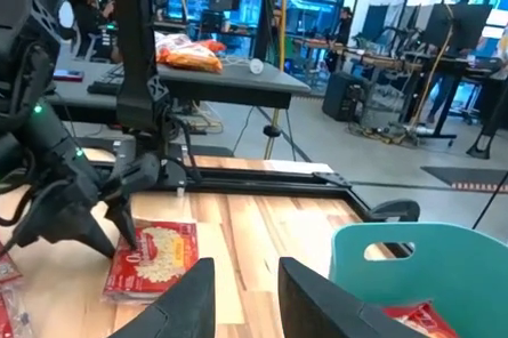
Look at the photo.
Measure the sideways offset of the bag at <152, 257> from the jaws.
left: 8.7 centimetres
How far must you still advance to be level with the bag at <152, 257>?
~29.9 centimetres
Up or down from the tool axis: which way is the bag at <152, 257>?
down
